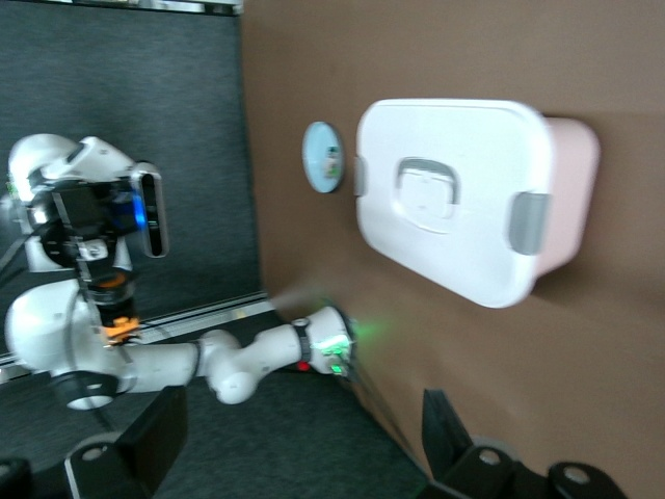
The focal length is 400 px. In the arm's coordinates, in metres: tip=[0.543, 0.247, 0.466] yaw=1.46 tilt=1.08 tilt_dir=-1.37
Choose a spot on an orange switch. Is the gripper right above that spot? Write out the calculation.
Orange switch: pixel (121, 329)
Spot straight below the gripper: right of the image
Offset right in the image ≈ -0.288 m
Offset up in the image ≈ -0.106 m
Image right, in the arm's axes = (cos(yaw), sin(yaw)) = (cos(1.46), sin(1.46)) = (0.111, 0.994)
Image up, in the arm's axes = (-sin(yaw), cos(yaw)) = (-0.994, 0.111)
Move = offset right * image right + offset up * image up = -0.288 * (0.111, 0.994) + (-0.106) * (-0.994, 0.111) = (0.073, -0.298) m
Goal = tip + move = (0.543, 0.247) + (0.073, -0.298) = (0.616, -0.051) m
Length of the move = sqrt(0.073^2 + (-0.298)^2) = 0.307 m
Lined up (within 0.02 m)? 0.307 >= 0.02, so no
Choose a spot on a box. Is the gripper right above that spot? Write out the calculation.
Box: pixel (457, 199)
Spot straight below the gripper: right of the image
Offset right in the image ≈ -0.224 m
Offset up in the image ≈ -0.013 m
Image right, in the arm's axes = (cos(yaw), sin(yaw)) = (cos(1.46), sin(1.46)) = (0.111, 0.994)
Image up, in the arm's axes = (-sin(yaw), cos(yaw)) = (-0.994, 0.111)
Move = offset right * image right + offset up * image up = -0.224 * (0.111, 0.994) + (-0.013) * (-0.994, 0.111) = (-0.012, -0.224) m
Goal = tip + move = (0.543, 0.247) + (-0.012, -0.224) = (0.531, 0.023) m
Length of the move = sqrt((-0.012)^2 + (-0.224)^2) = 0.224 m
Lined up (within 0.02 m)? 0.224 >= 0.02, so no
